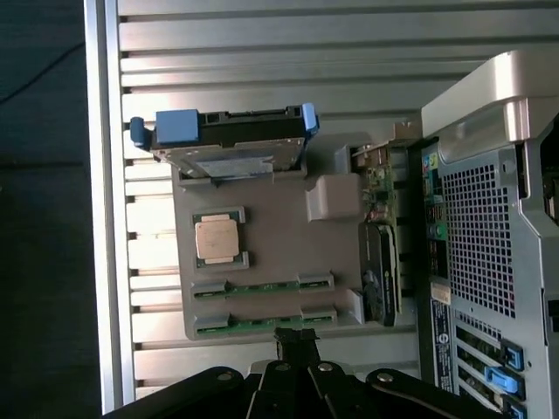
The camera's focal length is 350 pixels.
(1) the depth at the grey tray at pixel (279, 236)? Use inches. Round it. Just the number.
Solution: 14
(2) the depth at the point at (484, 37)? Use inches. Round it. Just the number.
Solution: 15
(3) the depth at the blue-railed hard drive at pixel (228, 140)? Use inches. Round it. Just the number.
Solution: 9
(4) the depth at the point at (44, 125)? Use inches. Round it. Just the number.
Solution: 48
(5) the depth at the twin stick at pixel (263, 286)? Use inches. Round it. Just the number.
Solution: 14
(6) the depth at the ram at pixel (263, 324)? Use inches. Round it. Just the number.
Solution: 14
